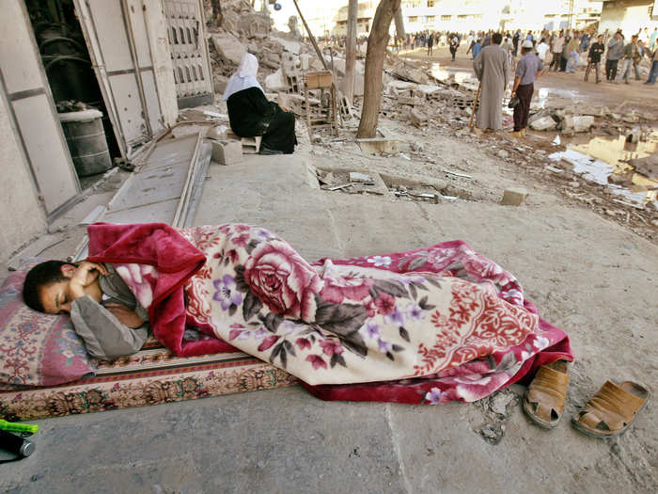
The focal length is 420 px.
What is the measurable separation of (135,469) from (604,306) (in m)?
2.82

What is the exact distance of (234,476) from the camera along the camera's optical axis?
153cm

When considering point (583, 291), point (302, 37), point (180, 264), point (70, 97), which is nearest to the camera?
point (180, 264)

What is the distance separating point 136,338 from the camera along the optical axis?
1.91 metres

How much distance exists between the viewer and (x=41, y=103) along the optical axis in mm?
3979

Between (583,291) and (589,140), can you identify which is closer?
(583,291)

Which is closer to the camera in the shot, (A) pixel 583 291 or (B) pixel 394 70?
(A) pixel 583 291

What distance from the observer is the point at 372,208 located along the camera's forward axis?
4.33 metres

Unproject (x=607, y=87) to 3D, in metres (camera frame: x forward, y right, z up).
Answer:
(14.35, 9.53, 5.43)

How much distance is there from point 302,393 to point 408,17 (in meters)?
50.7

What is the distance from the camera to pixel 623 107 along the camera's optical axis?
11.2m

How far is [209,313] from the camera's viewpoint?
2035 millimetres

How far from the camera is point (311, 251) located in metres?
3.32

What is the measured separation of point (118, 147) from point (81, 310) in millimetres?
4657

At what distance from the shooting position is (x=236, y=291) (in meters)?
2.05

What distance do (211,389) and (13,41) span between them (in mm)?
3667

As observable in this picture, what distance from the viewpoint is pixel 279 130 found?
227 inches

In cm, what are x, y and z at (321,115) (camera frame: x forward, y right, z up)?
(873, -17, 273)

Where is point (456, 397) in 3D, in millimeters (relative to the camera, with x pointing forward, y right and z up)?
(1816, 551, -651)

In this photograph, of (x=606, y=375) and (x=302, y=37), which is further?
(x=302, y=37)

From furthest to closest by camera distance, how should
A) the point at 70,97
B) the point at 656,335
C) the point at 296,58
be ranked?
the point at 296,58 > the point at 70,97 > the point at 656,335

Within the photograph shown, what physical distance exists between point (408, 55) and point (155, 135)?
2708 centimetres

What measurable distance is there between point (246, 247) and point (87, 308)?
0.72m
